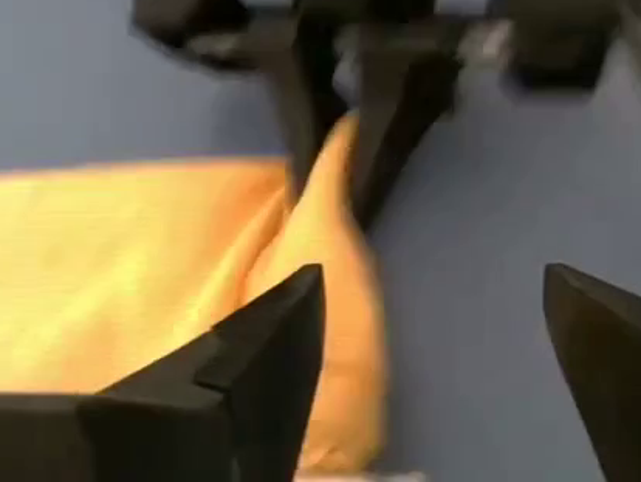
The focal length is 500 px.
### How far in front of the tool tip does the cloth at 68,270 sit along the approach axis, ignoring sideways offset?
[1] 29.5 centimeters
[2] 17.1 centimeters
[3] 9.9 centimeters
[3] 9.9 centimeters

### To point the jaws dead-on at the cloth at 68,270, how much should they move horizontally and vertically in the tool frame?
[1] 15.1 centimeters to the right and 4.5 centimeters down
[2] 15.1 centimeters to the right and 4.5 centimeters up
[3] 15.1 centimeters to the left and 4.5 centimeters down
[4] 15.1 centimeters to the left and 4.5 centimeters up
[3] 15.1 centimeters to the left and 4.5 centimeters down

